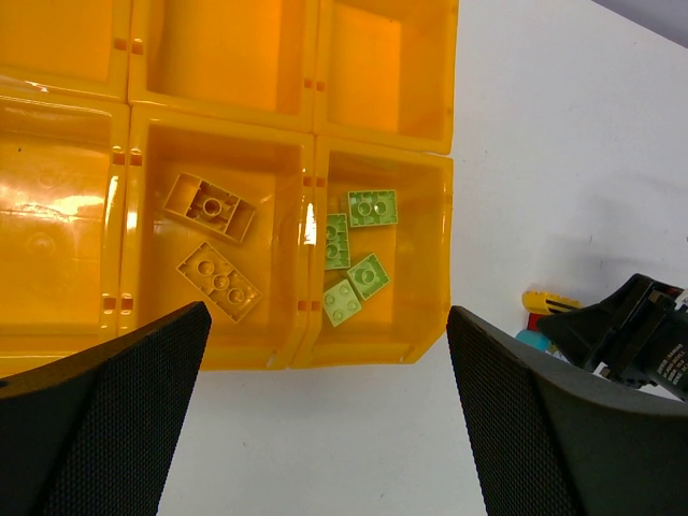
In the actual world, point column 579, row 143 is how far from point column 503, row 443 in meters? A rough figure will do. 0.51
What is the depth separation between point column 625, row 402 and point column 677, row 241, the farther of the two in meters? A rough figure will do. 0.51
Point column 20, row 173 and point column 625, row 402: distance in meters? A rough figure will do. 0.37
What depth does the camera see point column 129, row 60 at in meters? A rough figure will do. 0.26
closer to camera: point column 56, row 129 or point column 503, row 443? point column 503, row 443
